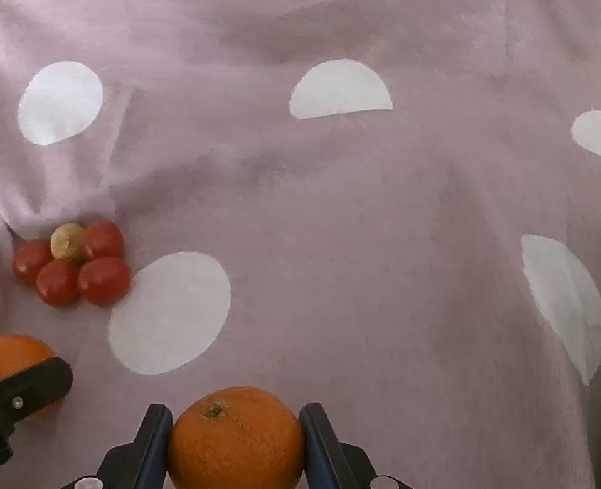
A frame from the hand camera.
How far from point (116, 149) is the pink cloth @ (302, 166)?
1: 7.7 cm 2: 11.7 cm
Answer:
2: 11.7 cm
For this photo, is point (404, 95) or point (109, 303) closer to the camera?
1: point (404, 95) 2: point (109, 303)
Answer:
2: point (109, 303)
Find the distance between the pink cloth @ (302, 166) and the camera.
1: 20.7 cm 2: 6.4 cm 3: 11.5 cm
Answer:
1: 20.7 cm
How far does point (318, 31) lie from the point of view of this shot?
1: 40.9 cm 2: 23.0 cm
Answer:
2: 23.0 cm
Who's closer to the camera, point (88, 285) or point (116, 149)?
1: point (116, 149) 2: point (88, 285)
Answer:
2: point (88, 285)
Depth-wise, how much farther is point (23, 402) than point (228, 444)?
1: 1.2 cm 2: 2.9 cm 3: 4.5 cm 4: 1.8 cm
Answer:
2: 2.9 cm
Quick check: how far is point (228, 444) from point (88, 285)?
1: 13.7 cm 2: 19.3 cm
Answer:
1: 13.7 cm
